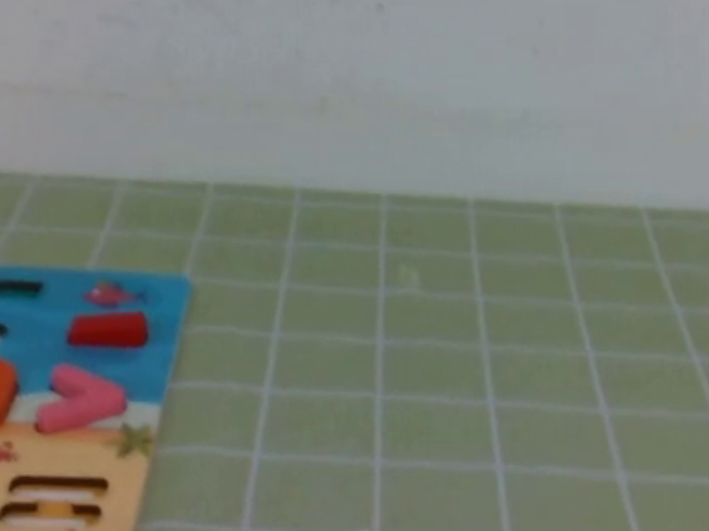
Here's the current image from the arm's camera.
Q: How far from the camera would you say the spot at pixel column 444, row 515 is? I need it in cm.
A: Depth: 43.1 cm.
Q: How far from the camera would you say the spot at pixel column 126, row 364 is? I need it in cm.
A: Depth: 48.2 cm.
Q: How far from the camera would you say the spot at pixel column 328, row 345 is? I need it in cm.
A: Depth: 51.4 cm.
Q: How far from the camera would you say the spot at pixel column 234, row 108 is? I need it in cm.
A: Depth: 60.7 cm.
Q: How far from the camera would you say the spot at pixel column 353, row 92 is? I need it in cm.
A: Depth: 60.4 cm.
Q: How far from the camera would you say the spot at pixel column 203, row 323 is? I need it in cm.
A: Depth: 52.0 cm.
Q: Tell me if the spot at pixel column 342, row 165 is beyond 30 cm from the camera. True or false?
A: true
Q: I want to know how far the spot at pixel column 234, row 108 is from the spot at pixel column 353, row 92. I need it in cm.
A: Straight line: 6.6 cm.
